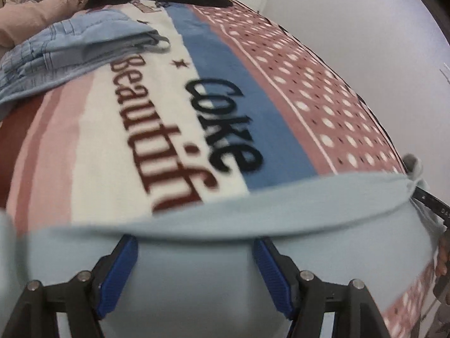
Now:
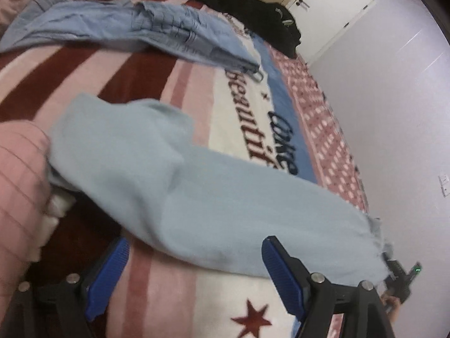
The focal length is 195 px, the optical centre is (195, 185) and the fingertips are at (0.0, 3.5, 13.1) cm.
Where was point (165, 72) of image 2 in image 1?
[28, 123]
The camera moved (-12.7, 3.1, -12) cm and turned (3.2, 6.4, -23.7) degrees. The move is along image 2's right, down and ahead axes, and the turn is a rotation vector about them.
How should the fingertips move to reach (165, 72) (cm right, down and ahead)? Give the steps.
Match in image 1: (28, 123)
Lens distortion: too large to triangulate
Estimated depth ~ 26.5 cm
Right of the camera ~ -4.7 cm
Down from the camera ~ -17.6 cm
Offset = (right, down, depth) - fingertips = (-4.7, -17.6, 26.5) - (0.0, 3.5, 13.1) = (-4.7, -21.1, 13.4) cm
Would the fingertips close on that exact spot? no
